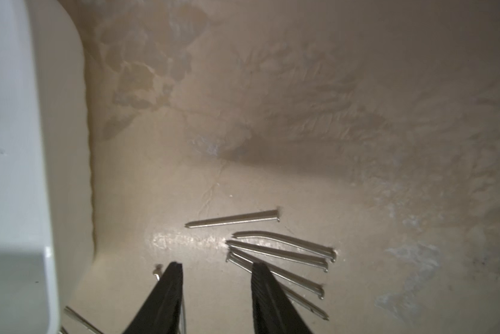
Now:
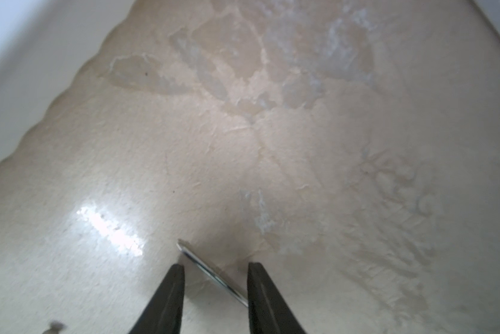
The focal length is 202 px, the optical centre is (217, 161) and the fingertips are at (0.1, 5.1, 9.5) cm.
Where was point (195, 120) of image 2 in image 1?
[145, 126]
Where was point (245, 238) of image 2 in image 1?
[210, 165]
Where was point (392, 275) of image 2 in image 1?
[328, 117]
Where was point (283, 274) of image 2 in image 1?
[248, 169]
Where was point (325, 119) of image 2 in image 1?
[202, 67]
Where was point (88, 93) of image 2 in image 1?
[101, 151]
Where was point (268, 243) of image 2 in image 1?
[224, 159]
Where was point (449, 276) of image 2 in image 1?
[383, 82]
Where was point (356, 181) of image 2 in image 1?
[249, 82]
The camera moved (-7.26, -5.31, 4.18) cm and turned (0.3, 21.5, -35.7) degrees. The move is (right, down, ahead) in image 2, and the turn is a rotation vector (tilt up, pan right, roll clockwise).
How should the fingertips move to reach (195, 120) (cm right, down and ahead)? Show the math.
In image 1: (145, 126)
Lens distortion: small
Corrected for the turn = (145, 126) rotated by (-0.3, -21.5, 35.7) degrees = (92, 51)
Parallax in x = 92 − 195 = -103 px
Pixels from centre = 92 − 217 = -125 px
Depth = (focal length × move right − pixels from centre × move ahead) / parallax = (202 × (-7.26) − (-125) × 4.18) / (-103) = (-1466.52 − (-522.5)) / (-103) = -944.02 / (-103) = 9.2 cm
Right of the camera = (x − centre x) × depth / focal length = (195 − 217) × 9.2 / 202 = -1.0 cm
Down from the camera = (y − centre y) × depth / focal length = (120 − 161) × 9.2 / 202 = -1.9 cm
From the fingertips = (right, down, depth) − fingertips = (-1.0, -1.9, 9.2) − (0.1, 5.1, 9.5) = (-1.1, -7.0, -0.3) cm
Between the fingers? no
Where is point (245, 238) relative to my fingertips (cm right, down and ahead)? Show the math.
In image 1: (210, 165)
Lens distortion: small
Corrected for the turn = (210, 165) rotated by (-0.3, -21.5, 35.7) degrees = (133, 137)
Parallax in x = 133 − 245 = -112 px
Pixels from centre = 133 − 217 = -84 px
Depth = (focal length × move right − pixels from centre × move ahead) / parallax = (202 × (-7.26) − (-84) × 4.18) / (-112) = (-1466.52 − (-351.12)) / (-112) = -1115.4 / (-112) = 10.0 cm
Right of the camera ≈ 1.4 cm
Down from the camera ≈ 3.5 cm
From the fingertips = (right, down, depth) − fingertips = (1.4, 3.5, 10.0) − (0.1, 5.1, 9.5) = (1.3, -1.6, 0.5) cm
Between the fingers? maybe
